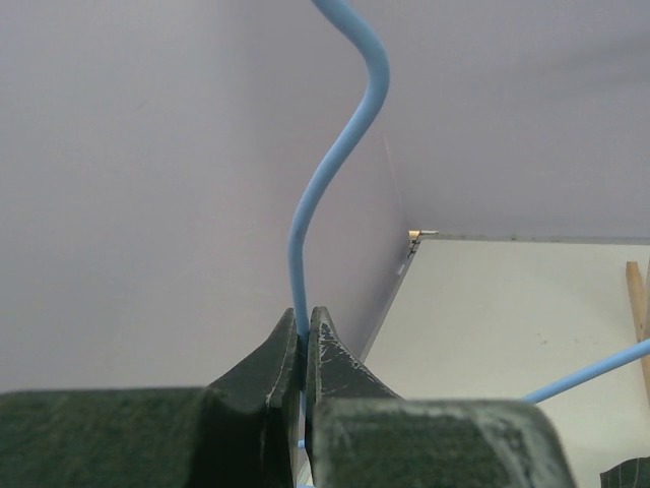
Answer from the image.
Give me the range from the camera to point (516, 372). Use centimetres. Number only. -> 50.0
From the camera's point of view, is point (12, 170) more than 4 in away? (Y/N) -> Y.
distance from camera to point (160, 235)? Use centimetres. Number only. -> 34.8
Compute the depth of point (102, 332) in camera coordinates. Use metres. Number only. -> 0.306
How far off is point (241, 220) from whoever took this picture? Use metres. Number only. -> 0.429
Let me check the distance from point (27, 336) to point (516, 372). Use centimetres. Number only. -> 51.1
